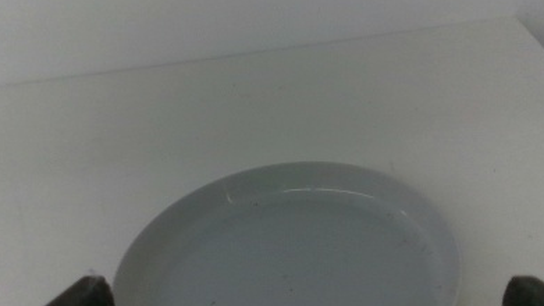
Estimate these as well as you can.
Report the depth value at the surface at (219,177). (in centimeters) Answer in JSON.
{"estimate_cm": 44.7}
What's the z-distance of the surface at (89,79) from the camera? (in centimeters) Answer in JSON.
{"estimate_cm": 63.4}
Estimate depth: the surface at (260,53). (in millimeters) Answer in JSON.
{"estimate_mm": 634}
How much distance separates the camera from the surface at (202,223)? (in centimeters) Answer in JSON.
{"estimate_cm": 39.2}
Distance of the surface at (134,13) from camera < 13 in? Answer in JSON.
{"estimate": false}
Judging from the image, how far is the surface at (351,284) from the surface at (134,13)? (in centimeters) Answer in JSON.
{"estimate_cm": 38.6}
